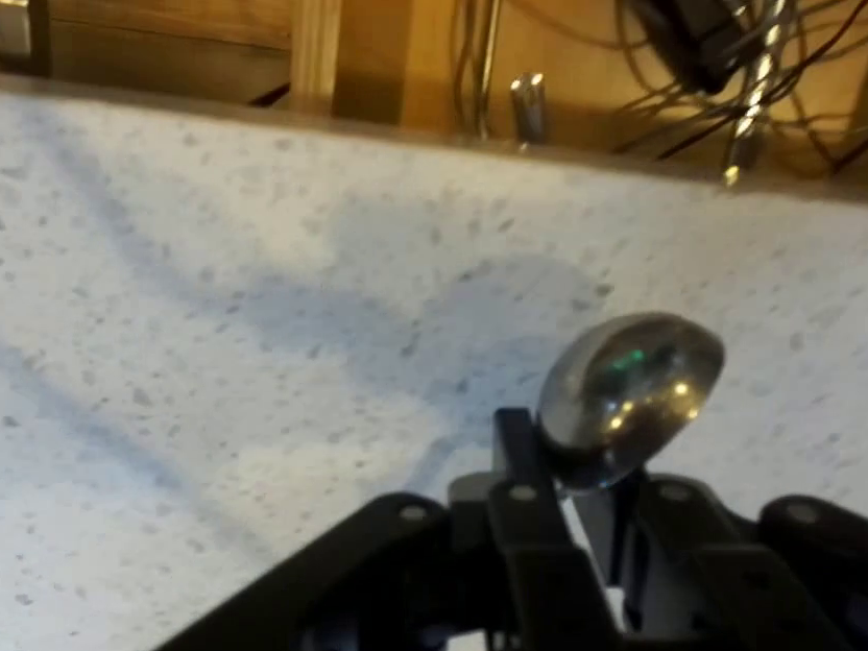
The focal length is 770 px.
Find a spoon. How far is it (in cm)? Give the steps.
Location: (630, 381)
Opposite edges: (574, 341), (668, 442)
Apparent span = √((668 − 574)² + (442 − 341)²) = 138 px
Physical span ≈ 2.7 cm
Distance from the camera = focal length × physical span / apparent span = 770 × 2.7 / 138 = 15.1 cm
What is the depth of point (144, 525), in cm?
19.7
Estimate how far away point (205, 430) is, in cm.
18.7
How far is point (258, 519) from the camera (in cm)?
19.9
